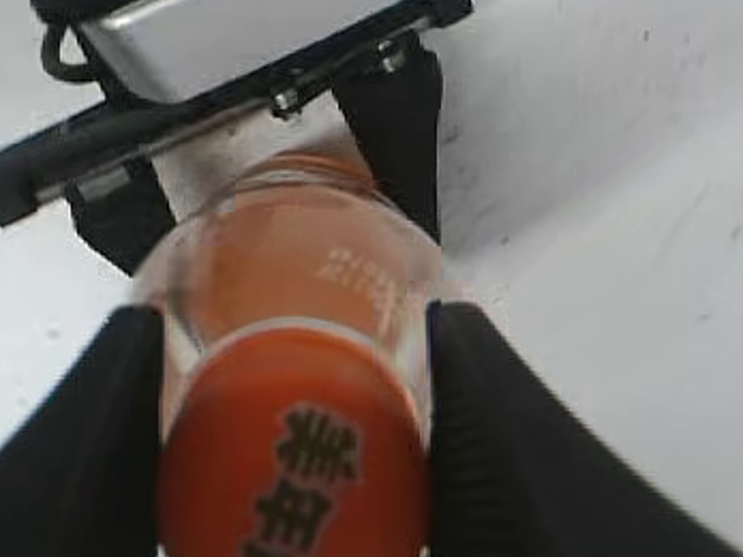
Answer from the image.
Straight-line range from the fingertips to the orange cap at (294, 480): 2.0 cm.
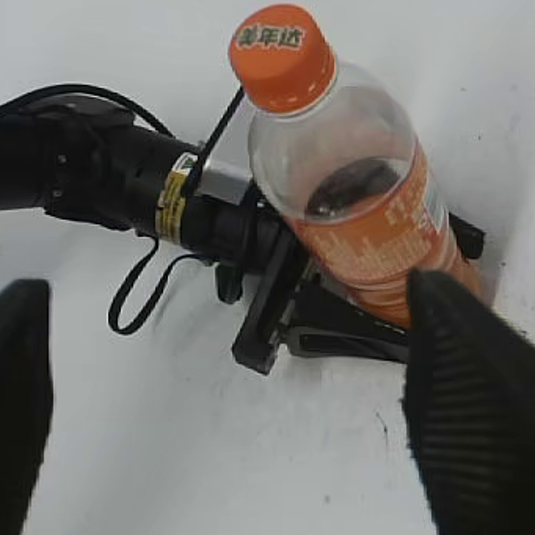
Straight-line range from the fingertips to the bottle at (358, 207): 13.5 cm.
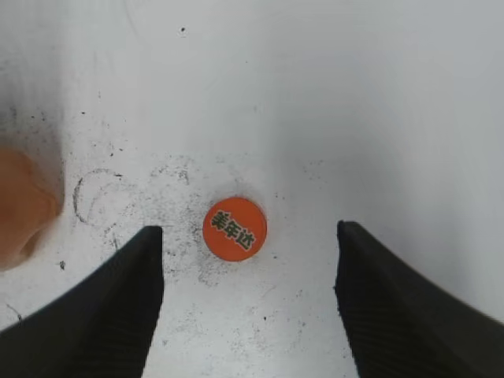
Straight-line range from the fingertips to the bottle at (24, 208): 11.0 cm.
